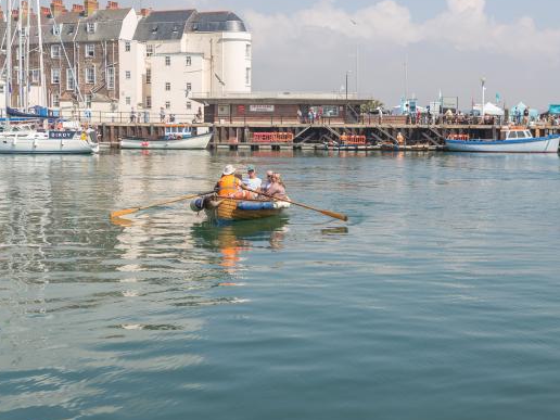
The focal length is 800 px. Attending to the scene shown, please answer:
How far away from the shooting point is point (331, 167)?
6065cm

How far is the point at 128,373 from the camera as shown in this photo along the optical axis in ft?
37.2

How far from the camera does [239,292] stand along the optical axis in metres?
16.8

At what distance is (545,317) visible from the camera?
48.3ft

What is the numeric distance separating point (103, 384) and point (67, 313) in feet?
14.0

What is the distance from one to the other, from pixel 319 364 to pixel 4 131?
227 feet

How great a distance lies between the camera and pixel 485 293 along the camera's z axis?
1676cm

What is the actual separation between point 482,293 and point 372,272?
3100mm

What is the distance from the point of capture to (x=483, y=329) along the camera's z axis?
45.2 ft

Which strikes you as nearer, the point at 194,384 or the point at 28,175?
the point at 194,384

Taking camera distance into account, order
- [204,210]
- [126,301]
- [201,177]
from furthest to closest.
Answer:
[201,177] > [204,210] > [126,301]

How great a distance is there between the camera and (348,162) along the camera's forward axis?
68673 mm

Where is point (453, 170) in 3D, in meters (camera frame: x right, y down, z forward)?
(12.61, -2.84, 58.41)

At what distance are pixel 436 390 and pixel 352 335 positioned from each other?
2746mm

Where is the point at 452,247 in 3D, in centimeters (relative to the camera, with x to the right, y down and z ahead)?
(498, 110, 2329)

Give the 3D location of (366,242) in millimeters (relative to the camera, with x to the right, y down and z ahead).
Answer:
(2596, 978, 24220)

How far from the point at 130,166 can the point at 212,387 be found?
1990 inches

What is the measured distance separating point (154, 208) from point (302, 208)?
19.4 feet

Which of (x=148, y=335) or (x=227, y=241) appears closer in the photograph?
(x=148, y=335)

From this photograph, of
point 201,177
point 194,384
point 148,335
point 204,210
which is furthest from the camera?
point 201,177

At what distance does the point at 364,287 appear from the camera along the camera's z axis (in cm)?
1742

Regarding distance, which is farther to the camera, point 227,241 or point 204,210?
point 204,210

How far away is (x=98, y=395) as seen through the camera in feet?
34.4
